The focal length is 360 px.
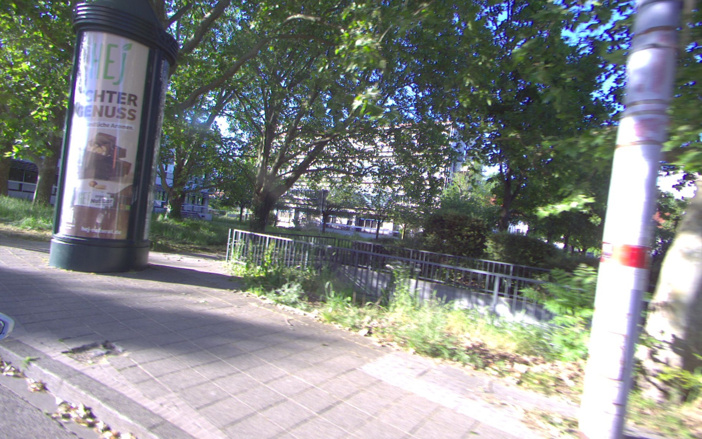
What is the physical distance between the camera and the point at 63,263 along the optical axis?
239 inches

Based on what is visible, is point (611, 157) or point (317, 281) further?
point (317, 281)

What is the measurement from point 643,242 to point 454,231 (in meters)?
9.40

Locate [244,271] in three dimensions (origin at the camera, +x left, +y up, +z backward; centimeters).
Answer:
(247, -94, -821)

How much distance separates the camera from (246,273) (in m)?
7.95

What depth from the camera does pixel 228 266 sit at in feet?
30.8

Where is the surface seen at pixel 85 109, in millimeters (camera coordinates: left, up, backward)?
(4555, 1972, -6152)

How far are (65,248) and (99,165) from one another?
146cm

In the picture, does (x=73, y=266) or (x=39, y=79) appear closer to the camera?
(x=73, y=266)

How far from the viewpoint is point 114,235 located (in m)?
6.37

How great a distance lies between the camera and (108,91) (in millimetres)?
6241

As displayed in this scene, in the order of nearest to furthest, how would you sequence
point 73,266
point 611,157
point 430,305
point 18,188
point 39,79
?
point 611,157
point 73,266
point 39,79
point 430,305
point 18,188

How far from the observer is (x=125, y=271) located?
21.4ft

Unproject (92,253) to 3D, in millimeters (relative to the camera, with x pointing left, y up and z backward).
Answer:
(4433, -390, -6146)

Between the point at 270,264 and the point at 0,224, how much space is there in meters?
10.0

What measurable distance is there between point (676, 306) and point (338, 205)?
121 ft

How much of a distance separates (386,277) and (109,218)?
779cm

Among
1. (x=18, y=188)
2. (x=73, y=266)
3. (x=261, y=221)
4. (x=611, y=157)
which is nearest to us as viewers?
(x=611, y=157)

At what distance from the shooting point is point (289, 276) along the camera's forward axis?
7.80 m

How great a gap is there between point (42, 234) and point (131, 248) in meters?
6.17

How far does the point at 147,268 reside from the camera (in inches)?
286

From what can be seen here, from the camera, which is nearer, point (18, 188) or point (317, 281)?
point (317, 281)

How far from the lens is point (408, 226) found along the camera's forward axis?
123 feet
